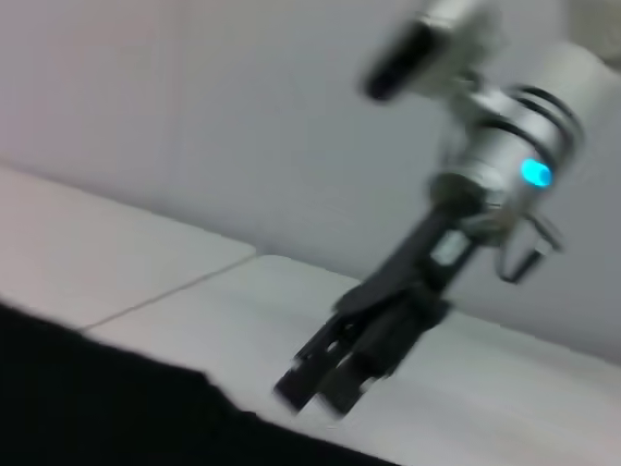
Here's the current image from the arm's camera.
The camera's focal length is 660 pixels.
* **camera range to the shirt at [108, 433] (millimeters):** 424
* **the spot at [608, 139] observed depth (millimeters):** 746
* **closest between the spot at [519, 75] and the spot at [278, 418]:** spot at [278, 418]
